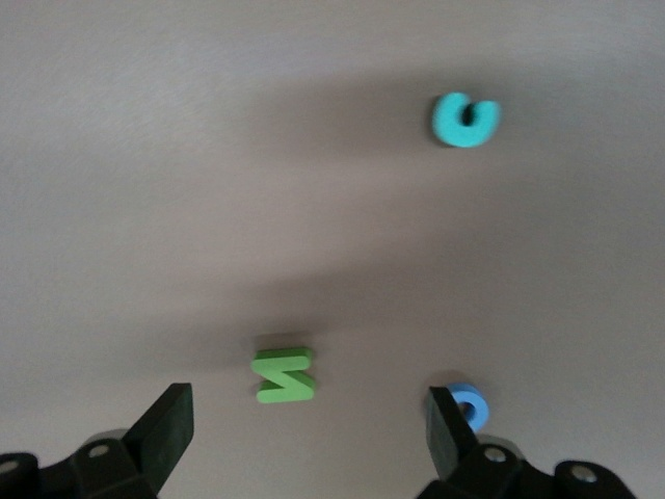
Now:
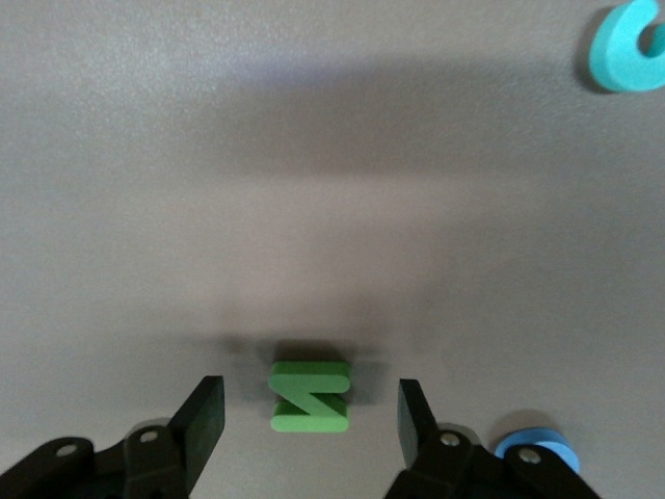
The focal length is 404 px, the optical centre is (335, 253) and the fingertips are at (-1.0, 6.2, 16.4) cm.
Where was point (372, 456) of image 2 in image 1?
[337, 416]
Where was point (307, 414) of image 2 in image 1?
[282, 388]
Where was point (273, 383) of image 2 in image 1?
[254, 366]
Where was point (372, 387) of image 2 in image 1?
[328, 362]
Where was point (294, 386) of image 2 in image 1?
[270, 367]
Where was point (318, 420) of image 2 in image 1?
[291, 392]
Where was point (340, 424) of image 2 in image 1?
[307, 393]
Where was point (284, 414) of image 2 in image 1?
[265, 389]
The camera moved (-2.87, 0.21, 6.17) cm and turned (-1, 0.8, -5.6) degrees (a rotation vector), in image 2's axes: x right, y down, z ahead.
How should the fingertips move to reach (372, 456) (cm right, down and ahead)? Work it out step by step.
Match in image 1: (337, 416)
Lens distortion: small
Corrected for the turn = (337, 416) rotated by (1, -0.8, 5.6) degrees = (316, 407)
Parallax in x = 316 − 372 = -56 px
Pixels from centre = 316 − 335 = -19 px
Depth = (focal length × move right − pixels from centre × move ahead) ÷ parallax = (404 × (-2.87) − (-19) × 6.17) ÷ (-56) = (-1159.48 − (-117.23)) ÷ (-56) = -1042.25 ÷ (-56) = 18.6 cm
Right of the camera = (x − centre x) × depth ÷ focal length = (372 − 335) × 18.6 ÷ 404 = 1.7 cm
Down from the camera = (y − centre y) × depth ÷ focal length = (456 − 253) × 18.6 ÷ 404 = 9.3 cm
From the fingertips = (right, down, depth) − fingertips = (1.7, 9.3, 18.6) − (-1.0, 6.2, 16.4) = (2.7, 3.1, 2.2) cm
Between the fingers? no
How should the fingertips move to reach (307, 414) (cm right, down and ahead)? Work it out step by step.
Match in image 1: (282, 388)
Lens distortion: small
Corrected for the turn = (282, 388) rotated by (1, -0.8, 5.6) degrees = (264, 374)
Parallax in x = 264 − 307 = -43 px
Pixels from centre = 264 − 335 = -71 px
Depth = (focal length × move right − pixels from centre × move ahead) ÷ parallax = (404 × (-2.87) − (-71) × 6.17) ÷ (-43) = (-1159.48 − (-438.07)) ÷ (-43) = -721.41 ÷ (-43) = 16.8 cm
Right of the camera = (x − centre x) × depth ÷ focal length = (307 − 335) × 16.8 ÷ 404 = -1.2 cm
Down from the camera = (y − centre y) × depth ÷ focal length = (414 − 253) × 16.8 ÷ 404 = 6.7 cm
From the fingertips = (right, down, depth) − fingertips = (-1.2, 6.7, 16.8) − (-1.0, 6.2, 16.4) = (-0.2, 0.5, 0.4) cm
Between the fingers? yes
